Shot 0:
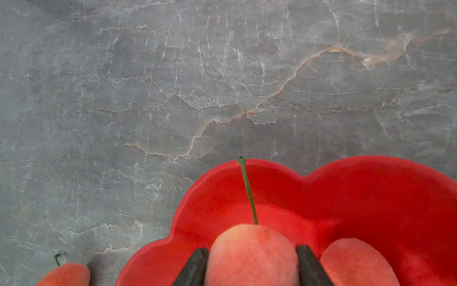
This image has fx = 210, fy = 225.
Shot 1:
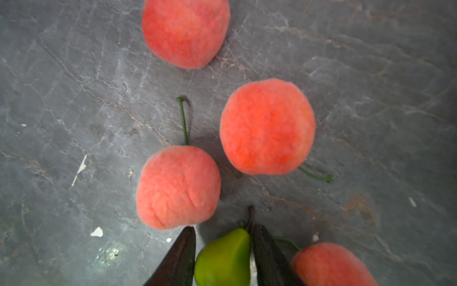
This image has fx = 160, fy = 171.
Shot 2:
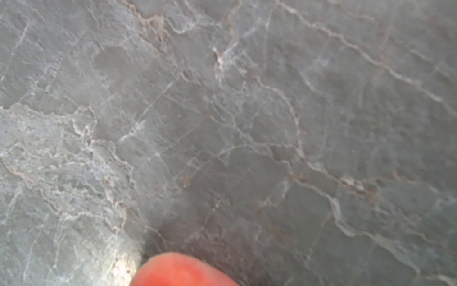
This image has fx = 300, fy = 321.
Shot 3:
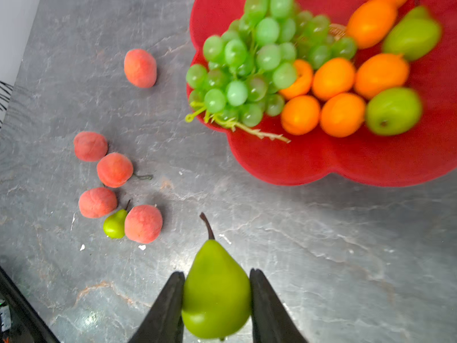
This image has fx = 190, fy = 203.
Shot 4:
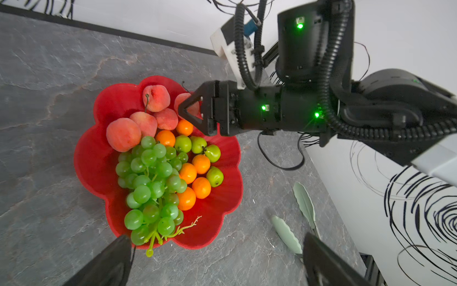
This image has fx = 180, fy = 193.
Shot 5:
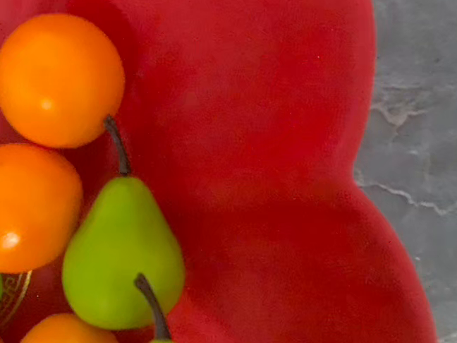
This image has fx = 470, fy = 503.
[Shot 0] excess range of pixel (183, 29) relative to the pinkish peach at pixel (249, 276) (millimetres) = 148
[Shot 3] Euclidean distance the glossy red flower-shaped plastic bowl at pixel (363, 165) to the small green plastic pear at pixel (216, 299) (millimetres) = 127
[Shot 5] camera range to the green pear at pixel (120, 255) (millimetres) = 111
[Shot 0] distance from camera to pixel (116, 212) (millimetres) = 227
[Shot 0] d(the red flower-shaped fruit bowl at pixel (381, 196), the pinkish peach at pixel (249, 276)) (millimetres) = 74
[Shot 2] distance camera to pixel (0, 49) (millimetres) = 116
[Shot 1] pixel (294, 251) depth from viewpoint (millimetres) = 96
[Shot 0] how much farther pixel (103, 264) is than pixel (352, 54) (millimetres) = 75
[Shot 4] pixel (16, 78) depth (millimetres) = 223
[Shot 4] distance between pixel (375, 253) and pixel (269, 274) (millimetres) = 478
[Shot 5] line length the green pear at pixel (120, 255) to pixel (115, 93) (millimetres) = 37
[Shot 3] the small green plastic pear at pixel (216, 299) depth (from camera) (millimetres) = 77
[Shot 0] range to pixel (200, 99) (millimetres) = 203
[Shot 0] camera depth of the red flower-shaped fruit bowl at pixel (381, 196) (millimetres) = 99
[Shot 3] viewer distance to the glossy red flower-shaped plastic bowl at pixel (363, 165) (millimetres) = 140
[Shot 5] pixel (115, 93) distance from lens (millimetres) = 116
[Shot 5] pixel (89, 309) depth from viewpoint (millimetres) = 113
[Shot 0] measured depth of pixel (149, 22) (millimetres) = 246
